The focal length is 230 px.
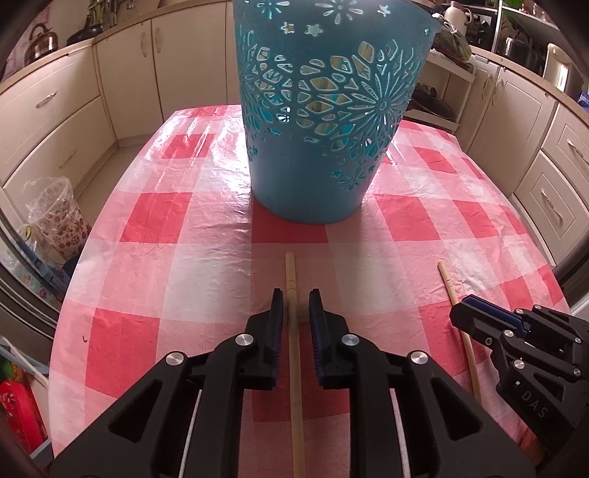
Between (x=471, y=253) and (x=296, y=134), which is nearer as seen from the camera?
(x=296, y=134)

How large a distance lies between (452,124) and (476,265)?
3.330 ft

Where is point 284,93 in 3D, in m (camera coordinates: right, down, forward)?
(-0.004, -0.071, 0.095)

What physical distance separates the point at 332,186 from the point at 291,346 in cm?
10.0

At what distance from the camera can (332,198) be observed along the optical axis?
151 millimetres

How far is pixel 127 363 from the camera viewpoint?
3.58 inches

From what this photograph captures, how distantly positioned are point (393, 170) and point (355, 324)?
0.187 metres

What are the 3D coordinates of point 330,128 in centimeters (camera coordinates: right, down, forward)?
(1.9, -5.6, 10.5)

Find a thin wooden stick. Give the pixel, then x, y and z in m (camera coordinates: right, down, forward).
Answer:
(295, 353), at (0.001, 0.062, 0.112)

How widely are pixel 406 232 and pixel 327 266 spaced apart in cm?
8.2

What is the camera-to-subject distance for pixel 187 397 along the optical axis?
57mm

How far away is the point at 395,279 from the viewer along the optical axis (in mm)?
147

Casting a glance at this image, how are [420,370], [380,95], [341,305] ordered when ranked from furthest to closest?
[341,305]
[380,95]
[420,370]

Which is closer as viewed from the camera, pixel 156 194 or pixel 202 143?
pixel 156 194

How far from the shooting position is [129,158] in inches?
37.72

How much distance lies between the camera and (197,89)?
0.863m

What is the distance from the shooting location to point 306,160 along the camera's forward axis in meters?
0.124

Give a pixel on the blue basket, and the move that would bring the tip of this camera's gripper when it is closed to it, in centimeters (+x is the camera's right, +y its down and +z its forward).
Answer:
(328, 110), offset (1.7, -9.7, -3.5)

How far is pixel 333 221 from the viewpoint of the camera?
0.173 m
